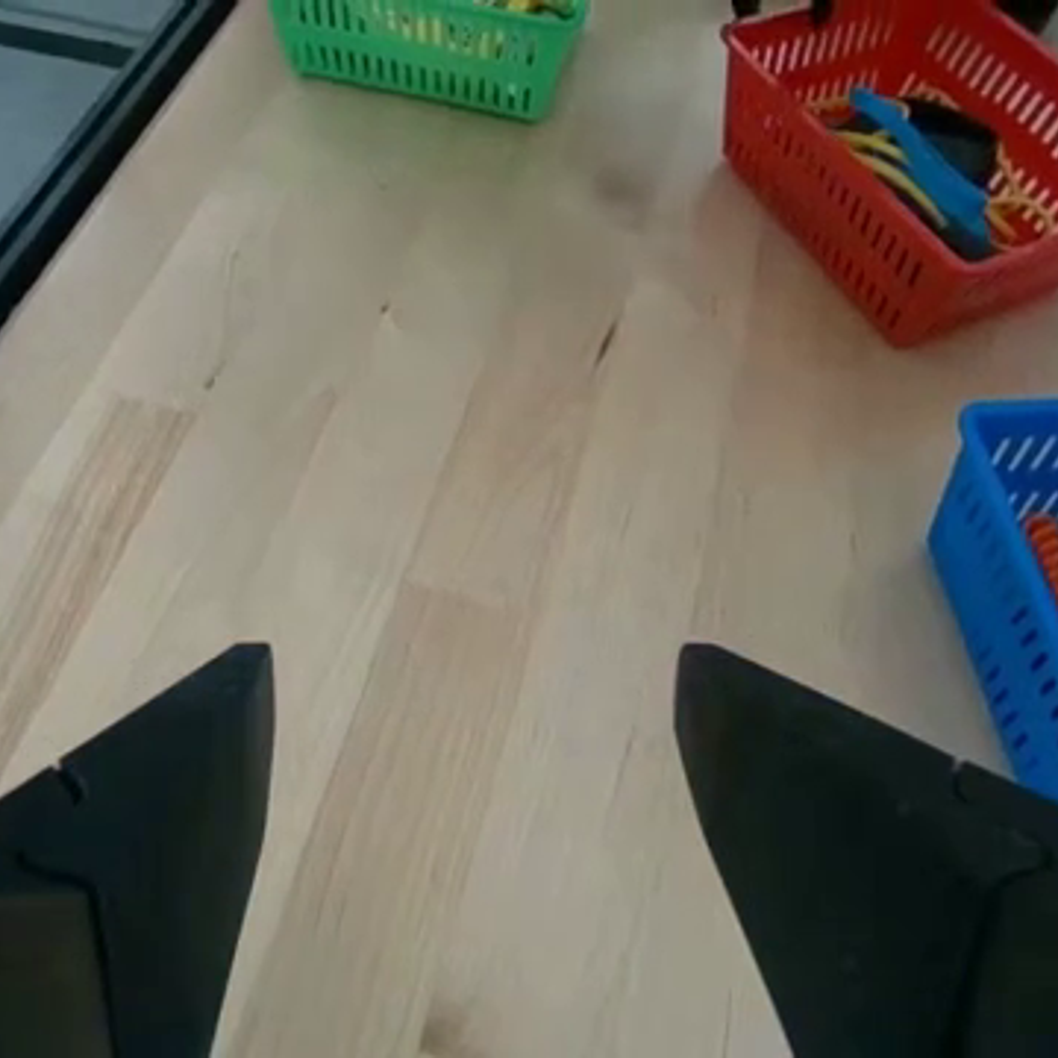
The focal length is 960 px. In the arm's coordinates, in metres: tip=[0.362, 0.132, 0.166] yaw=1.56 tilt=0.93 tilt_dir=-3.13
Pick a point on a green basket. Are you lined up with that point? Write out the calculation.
Green basket: pixel (456, 54)
Where the gripper would land if it went straight down: (450, 944)
Offset right in the image ≈ 0.010 m
Offset up in the image ≈ 0.360 m
Image right, in the arm's axes = (cos(yaw), sin(yaw)) = (cos(1.56), sin(1.56)) = (0.011, 1.000)
Image up, in the arm's axes = (-sin(yaw), cos(yaw)) = (-1.000, 0.011)
Move = offset right · image right + offset up · image up = 0.010 · (0.011, 1.000) + 0.360 · (-1.000, 0.011) = (-0.360, 0.014) m
Target = tip + move = (0.362, 0.132) + (-0.360, 0.014) = (0.002, 0.146) m
Distance to move = √((-0.360)² + 0.014²) = 0.360 m
Lined up (within 0.02 m)? 0.360 ≥ 0.02, so no
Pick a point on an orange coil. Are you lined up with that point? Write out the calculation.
Orange coil: pixel (1038, 527)
Where the gripper would land if it went straight down: (450, 944)
Offset right in the image ≈ 0.170 m
Offset up in the image ≈ 0.103 m
Image right, in the arm's axes = (cos(yaw), sin(yaw)) = (cos(1.56), sin(1.56)) = (0.011, 1.000)
Image up, in the arm's axes = (-sin(yaw), cos(yaw)) = (-1.000, 0.011)
Move = offset right · image right + offset up · image up = 0.170 · (0.011, 1.000) + 0.103 · (-1.000, 0.011) = (-0.101, 0.171) m
Target = tip + move = (0.362, 0.132) + (-0.101, 0.171) = (0.261, 0.303) m
Distance to move = √((-0.101)² + 0.171²) = 0.199 m
Lined up (within 0.02 m)? 0.199 ≥ 0.02, so no
